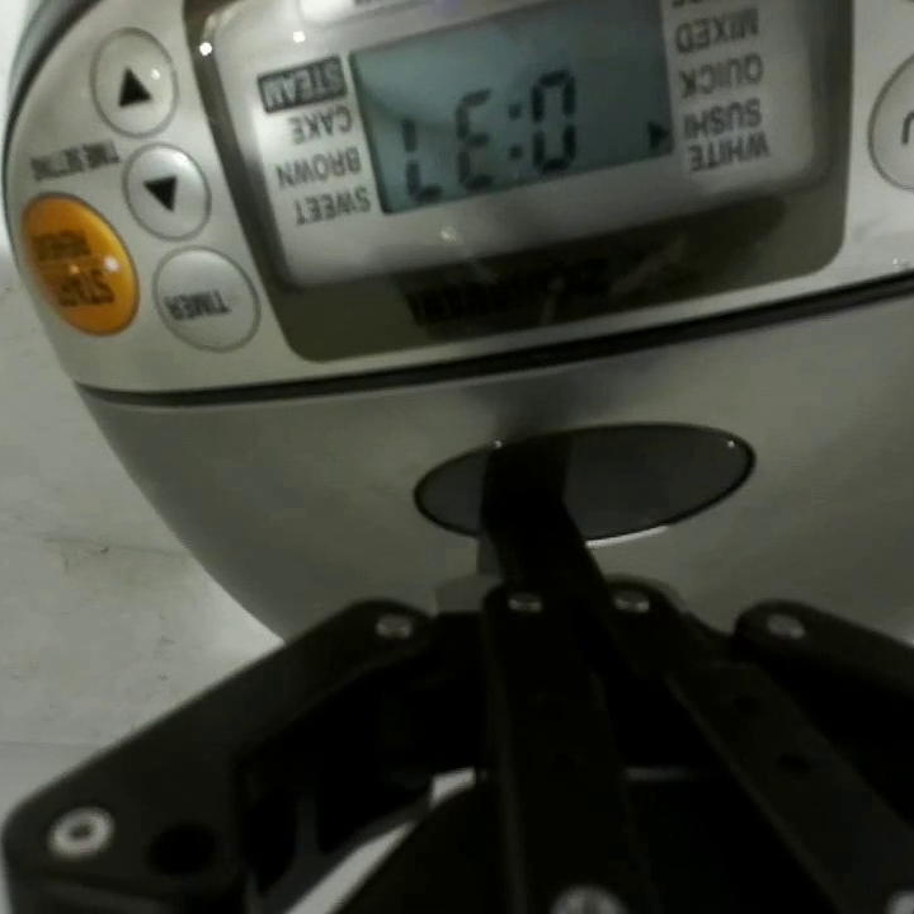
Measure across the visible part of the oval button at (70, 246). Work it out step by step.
Actual size: about 2.5 cm
Edges: (45, 195), (114, 333)
Size in pixels = sqrt((114 - 45)^2 + (333 - 195)^2) = 154 px
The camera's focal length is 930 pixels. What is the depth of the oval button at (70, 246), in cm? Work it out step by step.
Depth = focal length * actual size / size in pixels = 930 * 2.5 / 154 = 15.1 cm
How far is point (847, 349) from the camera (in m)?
0.147
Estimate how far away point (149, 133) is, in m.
0.141
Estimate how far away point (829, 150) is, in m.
0.128
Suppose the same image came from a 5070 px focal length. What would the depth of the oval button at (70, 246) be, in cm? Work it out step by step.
Depth = focal length * actual size / size in pixels = 5070 * 2.5 / 154 = 82.3 cm
